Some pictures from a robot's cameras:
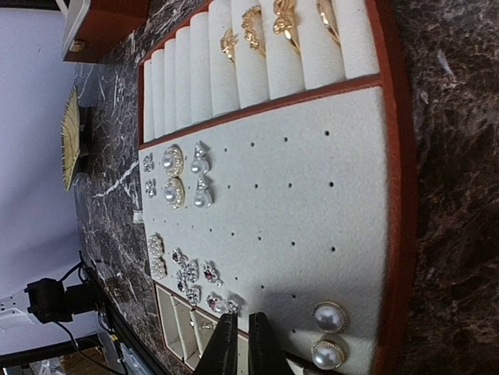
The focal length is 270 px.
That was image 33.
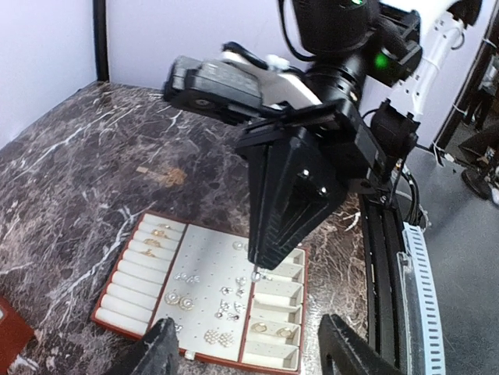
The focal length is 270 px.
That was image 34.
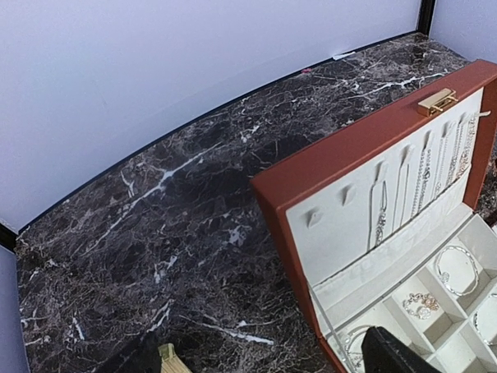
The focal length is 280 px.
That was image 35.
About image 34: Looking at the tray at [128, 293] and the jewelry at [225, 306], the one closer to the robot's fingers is the jewelry.
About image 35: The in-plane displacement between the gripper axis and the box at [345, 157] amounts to four centimetres right and five centimetres up.
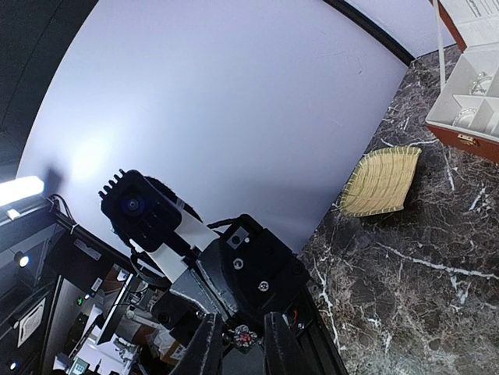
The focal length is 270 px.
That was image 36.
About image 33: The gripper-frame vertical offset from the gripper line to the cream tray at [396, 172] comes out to seven centimetres up.
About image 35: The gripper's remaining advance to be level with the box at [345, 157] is six centimetres.
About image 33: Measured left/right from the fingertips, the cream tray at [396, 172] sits four centimetres right.
